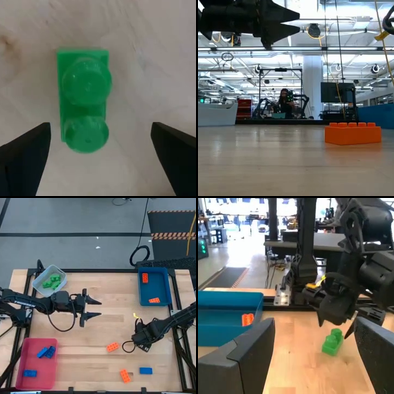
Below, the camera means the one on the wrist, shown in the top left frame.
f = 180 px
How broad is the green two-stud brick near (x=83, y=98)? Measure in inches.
around 1.1 inches

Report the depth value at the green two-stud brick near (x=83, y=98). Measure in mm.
around 94 millimetres

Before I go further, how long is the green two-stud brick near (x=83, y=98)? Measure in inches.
around 2.4 inches

